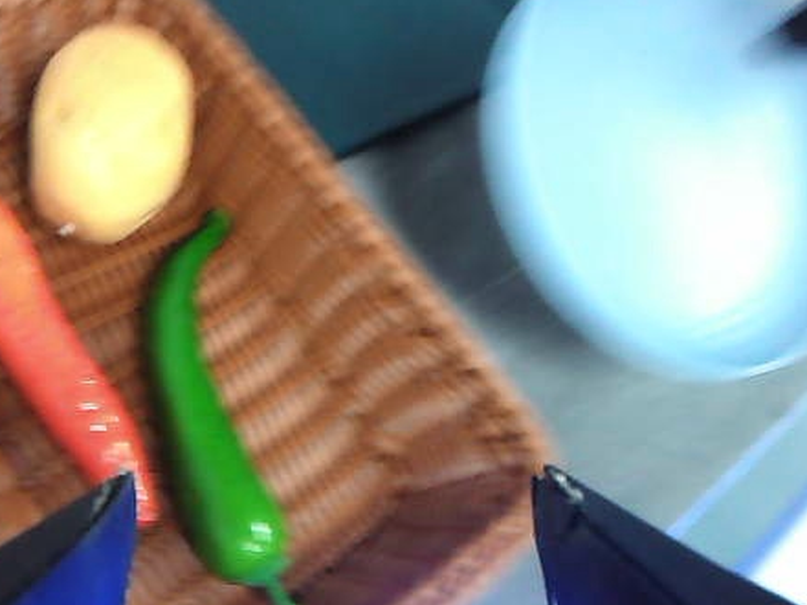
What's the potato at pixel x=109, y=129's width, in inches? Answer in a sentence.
From the image, the width of the potato at pixel x=109, y=129 is estimated at 2.5 in.
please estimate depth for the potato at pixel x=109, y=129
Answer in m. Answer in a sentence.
The distance from the camera to the potato at pixel x=109, y=129 is 0.310 m.
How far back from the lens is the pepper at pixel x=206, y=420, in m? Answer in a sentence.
From the viewpoint of this photo, the pepper at pixel x=206, y=420 is 0.299 m away.
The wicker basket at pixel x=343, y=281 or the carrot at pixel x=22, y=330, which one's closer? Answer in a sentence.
Checking the carrot at pixel x=22, y=330 against the wicker basket at pixel x=343, y=281, the one with less depth is the carrot.
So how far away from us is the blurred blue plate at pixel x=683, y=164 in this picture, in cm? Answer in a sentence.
The estimated depth of the blurred blue plate at pixel x=683, y=164 from the camera is 38.8 cm.
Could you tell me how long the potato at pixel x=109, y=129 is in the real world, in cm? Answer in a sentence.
The estimate for the length of the potato at pixel x=109, y=129 is 9.2 cm.
